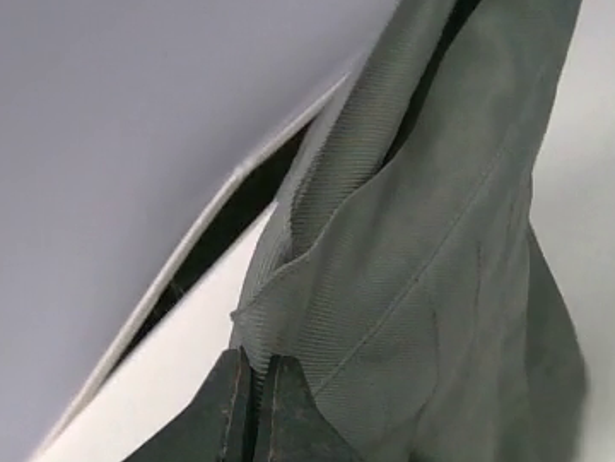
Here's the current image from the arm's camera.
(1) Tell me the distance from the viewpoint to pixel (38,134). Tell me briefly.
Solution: Pixel (38,134) has a depth from the camera of 588 mm.
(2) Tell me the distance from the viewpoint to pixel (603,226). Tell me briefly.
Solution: Pixel (603,226) has a depth from the camera of 592 mm.
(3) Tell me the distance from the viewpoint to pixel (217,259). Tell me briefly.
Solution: Pixel (217,259) has a depth from the camera of 786 mm.
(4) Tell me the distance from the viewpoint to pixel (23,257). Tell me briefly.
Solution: Pixel (23,257) has a depth from the camera of 630 mm.
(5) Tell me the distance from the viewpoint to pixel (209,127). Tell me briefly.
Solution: Pixel (209,127) has a depth from the camera of 729 mm.
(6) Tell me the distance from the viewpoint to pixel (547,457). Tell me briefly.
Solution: Pixel (547,457) has a depth from the camera of 494 mm.
